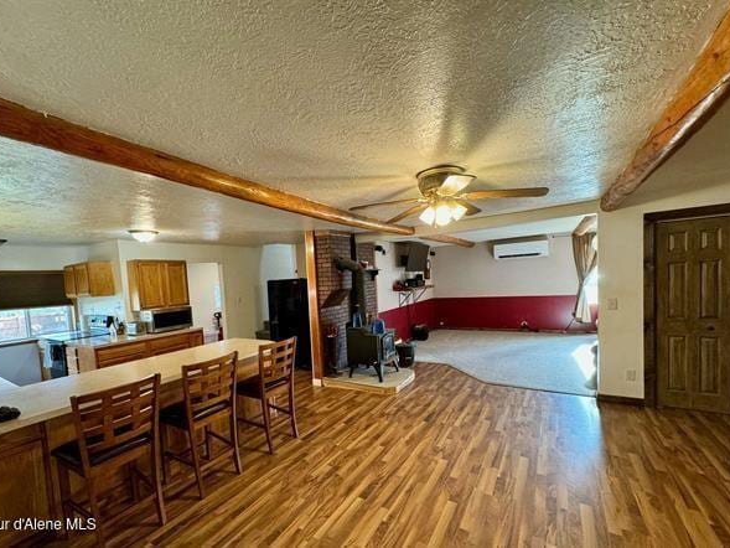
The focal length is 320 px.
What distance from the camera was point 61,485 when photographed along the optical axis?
205 centimetres

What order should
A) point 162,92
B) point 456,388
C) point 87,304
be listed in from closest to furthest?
point 162,92 → point 456,388 → point 87,304

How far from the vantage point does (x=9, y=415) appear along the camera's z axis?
5.84 ft

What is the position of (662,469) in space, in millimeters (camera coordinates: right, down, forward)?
(2207, 1452, 2454)

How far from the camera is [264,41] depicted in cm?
99

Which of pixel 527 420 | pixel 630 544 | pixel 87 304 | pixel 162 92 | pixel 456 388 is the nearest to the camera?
pixel 162 92

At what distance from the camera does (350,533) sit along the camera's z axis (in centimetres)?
195

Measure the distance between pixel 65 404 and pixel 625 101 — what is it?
3472 mm

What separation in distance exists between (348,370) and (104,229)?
3706 mm

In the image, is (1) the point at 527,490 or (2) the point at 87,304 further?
(2) the point at 87,304

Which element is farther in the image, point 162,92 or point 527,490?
point 527,490

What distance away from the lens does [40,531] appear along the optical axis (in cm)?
197

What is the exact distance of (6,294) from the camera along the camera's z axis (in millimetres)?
4825

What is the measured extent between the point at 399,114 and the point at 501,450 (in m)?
2.78

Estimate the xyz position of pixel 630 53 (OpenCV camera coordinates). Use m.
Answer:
(0.94, -0.78, 1.17)

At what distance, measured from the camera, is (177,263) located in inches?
216

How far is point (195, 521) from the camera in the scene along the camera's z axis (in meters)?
2.09

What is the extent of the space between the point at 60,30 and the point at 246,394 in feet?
9.18

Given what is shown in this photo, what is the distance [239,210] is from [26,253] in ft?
14.6

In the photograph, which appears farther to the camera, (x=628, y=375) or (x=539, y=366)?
(x=539, y=366)

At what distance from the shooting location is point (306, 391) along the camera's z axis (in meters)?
4.49

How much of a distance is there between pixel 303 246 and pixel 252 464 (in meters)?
3.86

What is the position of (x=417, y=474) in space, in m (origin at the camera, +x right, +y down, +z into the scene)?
(0.40, 1.54, 2.50)
